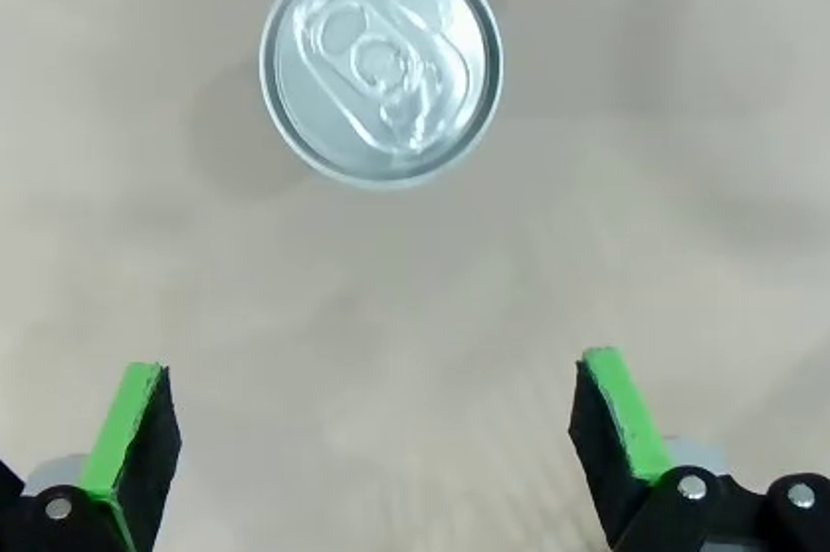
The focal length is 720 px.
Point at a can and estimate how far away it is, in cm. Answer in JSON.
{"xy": [383, 56], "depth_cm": 15.2}
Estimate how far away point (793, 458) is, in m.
0.299
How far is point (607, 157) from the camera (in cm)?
27.8
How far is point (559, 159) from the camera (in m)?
0.279
